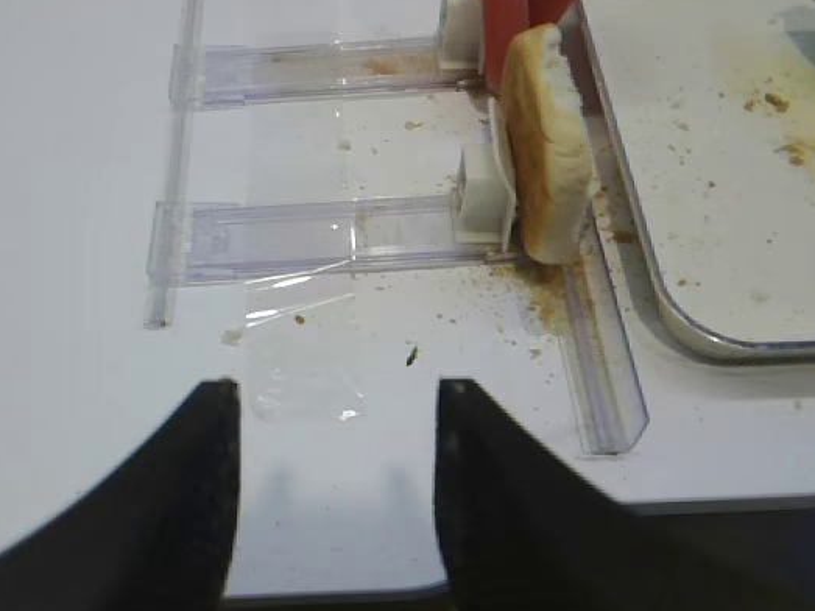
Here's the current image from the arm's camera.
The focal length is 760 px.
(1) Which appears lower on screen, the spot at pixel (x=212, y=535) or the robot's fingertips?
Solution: the spot at pixel (x=212, y=535)
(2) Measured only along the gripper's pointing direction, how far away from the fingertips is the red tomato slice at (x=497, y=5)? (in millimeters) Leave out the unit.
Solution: 230
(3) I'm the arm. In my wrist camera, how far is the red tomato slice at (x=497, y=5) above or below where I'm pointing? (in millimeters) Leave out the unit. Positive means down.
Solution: -51
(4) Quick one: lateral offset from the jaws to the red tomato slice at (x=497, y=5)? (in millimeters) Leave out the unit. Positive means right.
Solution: +70
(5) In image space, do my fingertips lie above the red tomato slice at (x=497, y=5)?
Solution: no
